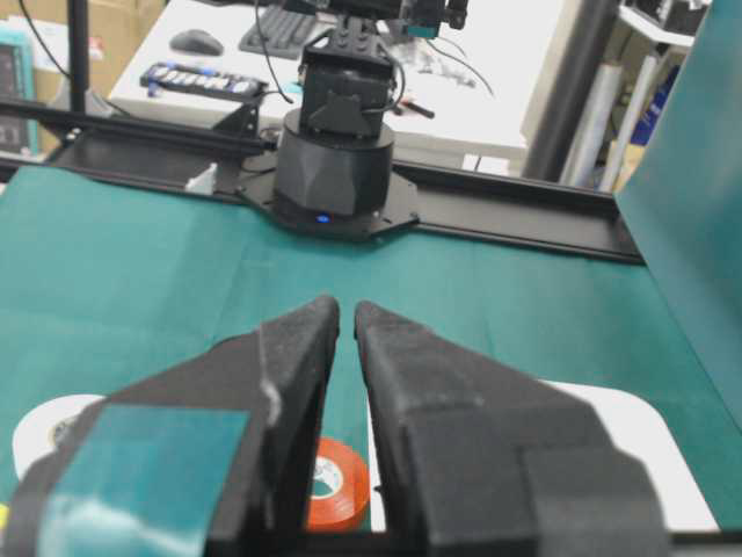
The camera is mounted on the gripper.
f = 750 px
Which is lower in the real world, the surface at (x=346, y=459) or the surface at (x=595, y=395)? surface at (x=346, y=459)
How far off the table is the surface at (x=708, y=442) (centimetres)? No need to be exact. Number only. 0
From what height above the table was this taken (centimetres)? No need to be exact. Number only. 38
